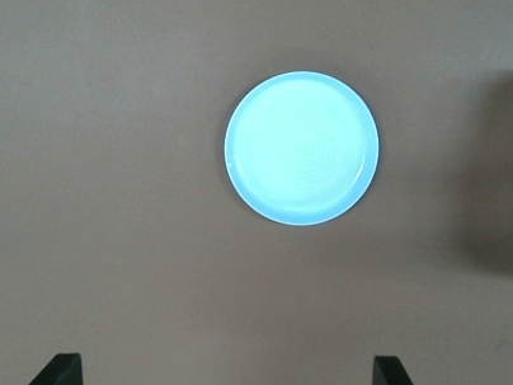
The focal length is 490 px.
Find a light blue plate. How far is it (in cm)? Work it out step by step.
Location: (300, 135)
Edges: (301, 71), (301, 224)
Apparent span = 224 − 71 = 153 px
Real span ≈ 18.5 cm
Distance = focal length × real span / apparent span = 490 × 18.5 / 153 = 59.2 cm
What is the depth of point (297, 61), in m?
0.595
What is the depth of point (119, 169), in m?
0.625
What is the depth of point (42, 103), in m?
0.613
